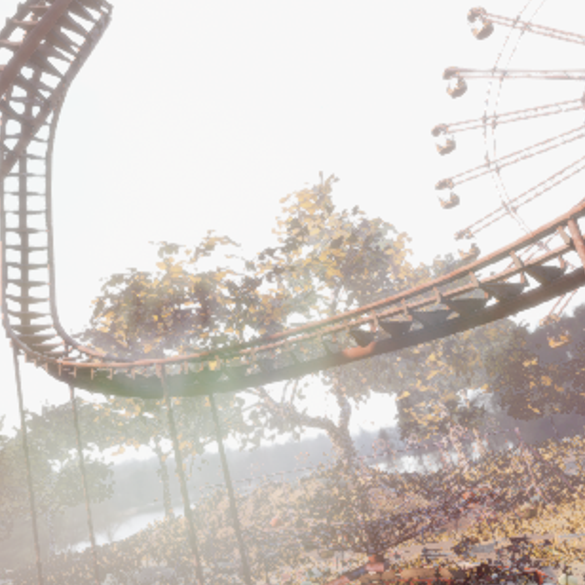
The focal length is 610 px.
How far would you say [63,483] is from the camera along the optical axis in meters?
69.7

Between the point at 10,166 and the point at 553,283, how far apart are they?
42.3 feet

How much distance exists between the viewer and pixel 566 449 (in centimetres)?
7647

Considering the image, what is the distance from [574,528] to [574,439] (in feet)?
150

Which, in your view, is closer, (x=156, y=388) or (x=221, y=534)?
(x=156, y=388)

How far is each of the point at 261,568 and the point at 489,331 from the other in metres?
47.8

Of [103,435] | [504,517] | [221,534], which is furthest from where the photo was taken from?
[103,435]

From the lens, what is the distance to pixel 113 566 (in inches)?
1786

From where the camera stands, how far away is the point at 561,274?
14.2 metres

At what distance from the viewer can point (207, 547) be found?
5363cm

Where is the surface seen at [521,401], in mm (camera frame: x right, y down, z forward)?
(27469, 13996, 83978)

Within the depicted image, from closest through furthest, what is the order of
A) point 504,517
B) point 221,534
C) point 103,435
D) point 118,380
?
point 118,380, point 504,517, point 221,534, point 103,435

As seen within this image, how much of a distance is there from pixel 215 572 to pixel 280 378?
3221 cm

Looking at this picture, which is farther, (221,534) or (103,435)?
(103,435)

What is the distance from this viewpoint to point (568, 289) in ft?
44.3

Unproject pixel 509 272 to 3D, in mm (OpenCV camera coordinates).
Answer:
(4742, -419, 15363)

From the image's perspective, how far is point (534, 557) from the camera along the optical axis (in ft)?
106

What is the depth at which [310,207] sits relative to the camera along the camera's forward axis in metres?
71.4

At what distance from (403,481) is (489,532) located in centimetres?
1382

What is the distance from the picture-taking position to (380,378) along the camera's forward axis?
8300cm

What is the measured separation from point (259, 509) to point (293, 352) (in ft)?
140

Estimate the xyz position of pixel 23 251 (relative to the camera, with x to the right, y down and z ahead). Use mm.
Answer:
(-12366, -1879, 25974)
